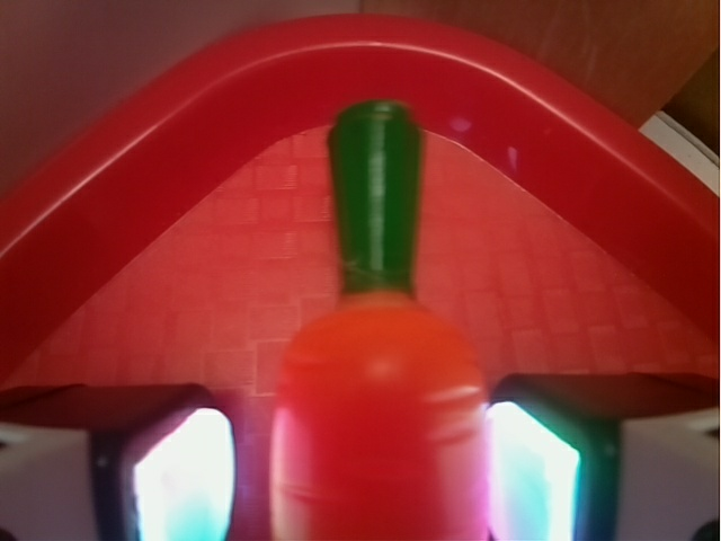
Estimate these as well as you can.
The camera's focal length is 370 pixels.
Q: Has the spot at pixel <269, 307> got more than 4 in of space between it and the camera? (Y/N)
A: N.
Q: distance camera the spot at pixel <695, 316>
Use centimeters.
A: Roughly 7.5 cm.
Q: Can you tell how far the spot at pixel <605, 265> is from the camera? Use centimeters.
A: Roughly 8.0 cm.
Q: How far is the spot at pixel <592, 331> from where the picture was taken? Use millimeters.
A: Roughly 75 mm.
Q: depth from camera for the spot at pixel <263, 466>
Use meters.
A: Roughly 0.067 m.
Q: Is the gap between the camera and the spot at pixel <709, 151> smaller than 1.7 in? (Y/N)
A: N.
